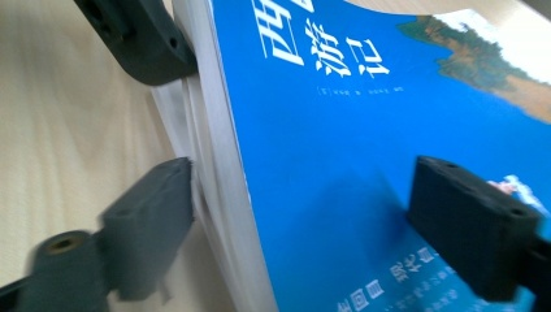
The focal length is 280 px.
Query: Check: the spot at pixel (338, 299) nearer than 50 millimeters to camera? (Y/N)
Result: N
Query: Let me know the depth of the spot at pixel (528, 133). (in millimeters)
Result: 168 millimeters, roughly.
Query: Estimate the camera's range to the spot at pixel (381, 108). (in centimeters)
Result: Depth: 13.1 centimeters.
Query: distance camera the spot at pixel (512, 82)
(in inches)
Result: Estimated at 7.9 inches.
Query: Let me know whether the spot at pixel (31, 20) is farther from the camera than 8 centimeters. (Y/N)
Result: Y
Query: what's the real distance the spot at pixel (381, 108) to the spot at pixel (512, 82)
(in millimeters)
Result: Close to 144 millimeters.
